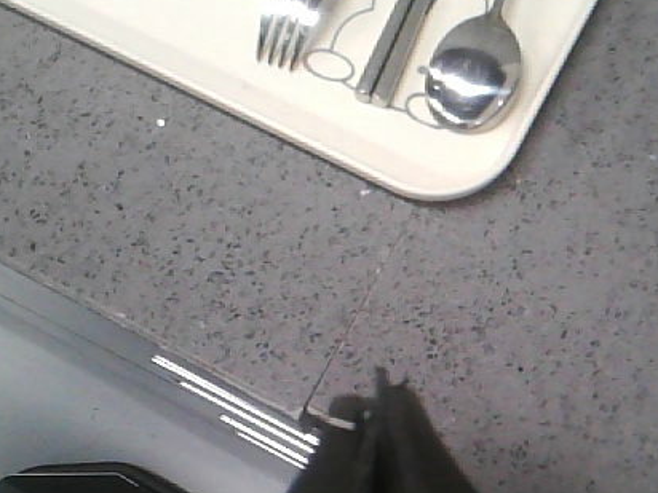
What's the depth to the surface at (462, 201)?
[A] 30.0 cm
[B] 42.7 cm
A

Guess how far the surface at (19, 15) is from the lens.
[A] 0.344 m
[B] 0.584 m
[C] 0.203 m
A

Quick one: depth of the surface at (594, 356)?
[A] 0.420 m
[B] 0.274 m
B

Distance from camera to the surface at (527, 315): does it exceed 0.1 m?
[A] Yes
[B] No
A

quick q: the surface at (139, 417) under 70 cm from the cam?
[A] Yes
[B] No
B

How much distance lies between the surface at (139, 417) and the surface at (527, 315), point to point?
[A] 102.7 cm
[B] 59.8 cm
A

